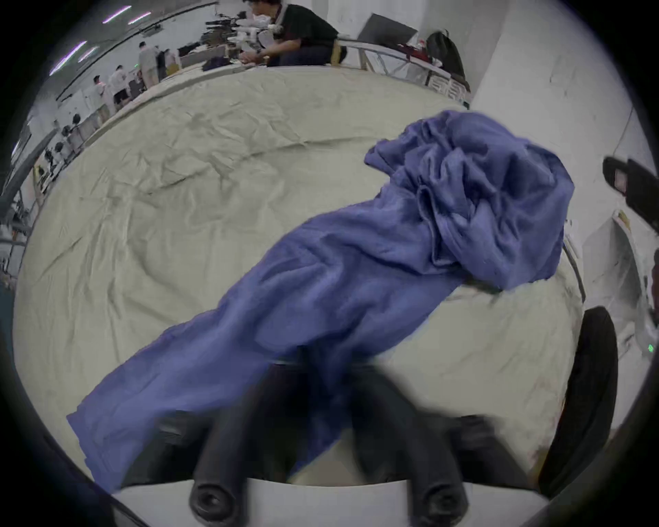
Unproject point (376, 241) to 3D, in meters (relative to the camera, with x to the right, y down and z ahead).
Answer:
(0.029, -0.015, 0.120)

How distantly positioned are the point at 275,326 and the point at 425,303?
0.09 m

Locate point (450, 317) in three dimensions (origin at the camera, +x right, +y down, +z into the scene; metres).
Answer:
(0.082, 0.036, 0.114)

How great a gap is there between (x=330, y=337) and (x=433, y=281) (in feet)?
0.26

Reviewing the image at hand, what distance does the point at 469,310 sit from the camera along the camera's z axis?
11.8cm

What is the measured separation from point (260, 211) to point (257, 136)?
0.12 m

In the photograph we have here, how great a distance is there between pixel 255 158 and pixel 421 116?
360 mm

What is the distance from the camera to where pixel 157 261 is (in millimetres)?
103

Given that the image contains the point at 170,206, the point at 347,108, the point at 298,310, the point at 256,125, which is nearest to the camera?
the point at 298,310

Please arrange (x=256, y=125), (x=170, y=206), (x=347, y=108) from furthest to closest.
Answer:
(x=347, y=108) > (x=256, y=125) > (x=170, y=206)

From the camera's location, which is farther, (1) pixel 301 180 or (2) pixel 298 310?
(1) pixel 301 180

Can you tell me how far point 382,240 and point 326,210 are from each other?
0.154ft

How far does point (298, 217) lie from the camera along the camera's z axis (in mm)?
133

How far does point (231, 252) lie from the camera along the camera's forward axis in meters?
0.12

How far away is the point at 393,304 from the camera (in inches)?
4.41

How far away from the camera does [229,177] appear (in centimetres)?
14.6

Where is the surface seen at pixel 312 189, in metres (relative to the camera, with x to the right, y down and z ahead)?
(-0.014, -0.060, 0.148)

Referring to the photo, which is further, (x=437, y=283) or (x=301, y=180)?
(x=301, y=180)

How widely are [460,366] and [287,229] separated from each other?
5.92 inches

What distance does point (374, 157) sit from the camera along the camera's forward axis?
17.5 cm

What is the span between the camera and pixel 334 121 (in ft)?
0.71

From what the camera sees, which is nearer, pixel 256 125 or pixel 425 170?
pixel 425 170

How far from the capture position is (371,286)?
0.11 meters
